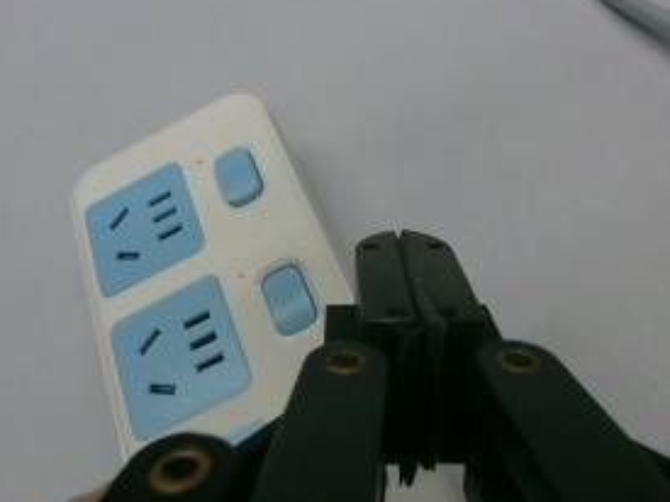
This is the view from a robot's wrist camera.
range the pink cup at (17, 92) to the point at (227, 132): No pink cup visible.
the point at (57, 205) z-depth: 21 cm.
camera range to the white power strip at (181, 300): 15 cm.
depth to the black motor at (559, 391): Not in view.
